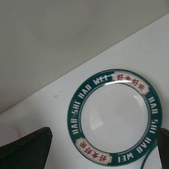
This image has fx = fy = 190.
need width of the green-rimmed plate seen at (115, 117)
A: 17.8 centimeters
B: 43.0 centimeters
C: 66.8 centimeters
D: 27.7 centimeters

A

